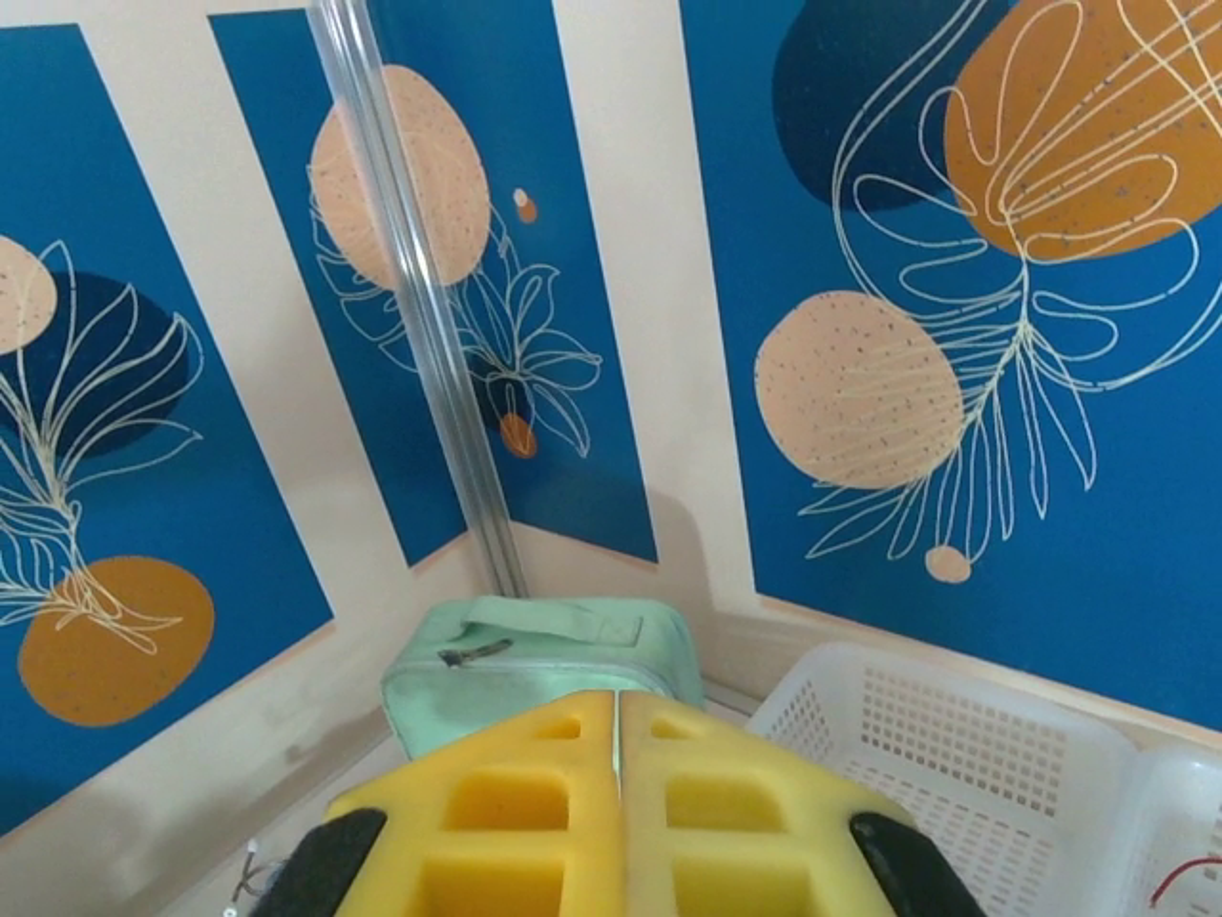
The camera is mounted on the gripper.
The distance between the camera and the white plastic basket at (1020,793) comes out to 24 inches.
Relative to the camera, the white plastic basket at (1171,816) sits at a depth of 21 inches.
